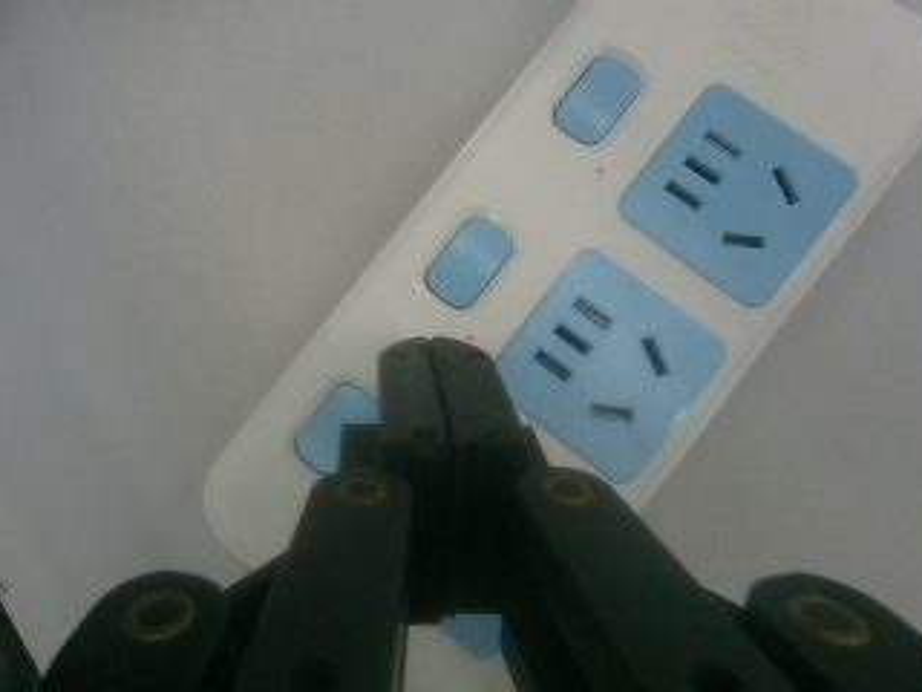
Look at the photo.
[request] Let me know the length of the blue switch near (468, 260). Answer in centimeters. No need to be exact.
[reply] 2 cm
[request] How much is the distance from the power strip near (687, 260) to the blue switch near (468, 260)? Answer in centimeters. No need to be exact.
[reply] 4 cm
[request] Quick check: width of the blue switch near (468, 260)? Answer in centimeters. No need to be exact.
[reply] 1 cm
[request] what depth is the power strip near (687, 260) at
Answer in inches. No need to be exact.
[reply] 5 in
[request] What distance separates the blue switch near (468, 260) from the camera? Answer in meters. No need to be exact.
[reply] 0.12 m
